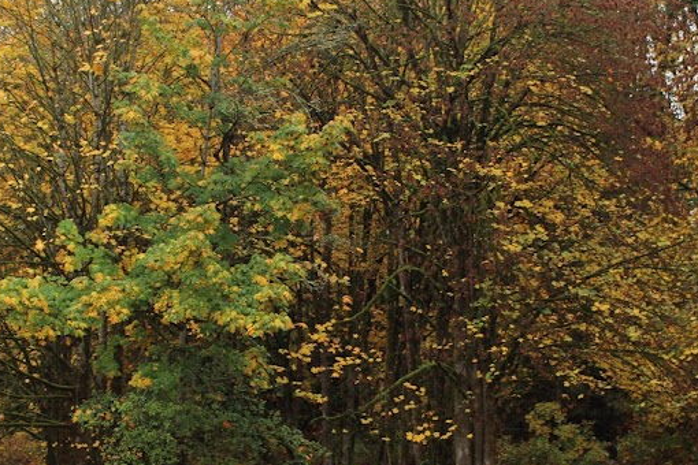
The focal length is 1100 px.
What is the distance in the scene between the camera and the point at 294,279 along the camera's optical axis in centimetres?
1958

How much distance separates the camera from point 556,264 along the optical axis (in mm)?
20351

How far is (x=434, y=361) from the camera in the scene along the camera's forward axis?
20.9 meters

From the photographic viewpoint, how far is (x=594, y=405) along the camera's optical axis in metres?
30.7

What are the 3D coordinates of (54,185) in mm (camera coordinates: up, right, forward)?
(990, -6182, 22797)

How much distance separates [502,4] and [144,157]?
734 cm

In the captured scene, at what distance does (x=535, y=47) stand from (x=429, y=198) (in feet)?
11.6

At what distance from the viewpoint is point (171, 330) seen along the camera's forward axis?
2119 centimetres

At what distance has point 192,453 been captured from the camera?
20083mm

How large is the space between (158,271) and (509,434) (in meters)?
14.9

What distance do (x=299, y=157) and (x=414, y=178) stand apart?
2.42 meters

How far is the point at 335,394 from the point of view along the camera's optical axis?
2330 cm

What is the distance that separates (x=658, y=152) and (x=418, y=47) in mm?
5080

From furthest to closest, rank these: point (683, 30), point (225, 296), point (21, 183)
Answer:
1. point (683, 30)
2. point (21, 183)
3. point (225, 296)

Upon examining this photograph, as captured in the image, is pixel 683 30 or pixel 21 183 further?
pixel 683 30

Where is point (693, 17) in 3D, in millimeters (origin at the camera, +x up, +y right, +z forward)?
(6523, 10395, 33437)

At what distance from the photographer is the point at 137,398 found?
19403mm

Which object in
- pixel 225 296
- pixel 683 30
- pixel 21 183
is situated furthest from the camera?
pixel 683 30

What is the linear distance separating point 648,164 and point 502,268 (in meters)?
3.44

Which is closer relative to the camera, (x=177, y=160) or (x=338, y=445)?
(x=177, y=160)

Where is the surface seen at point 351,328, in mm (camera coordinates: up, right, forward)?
(-2087, 40, 23864)

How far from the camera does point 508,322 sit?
20753 millimetres

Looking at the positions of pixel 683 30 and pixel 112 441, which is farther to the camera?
pixel 683 30
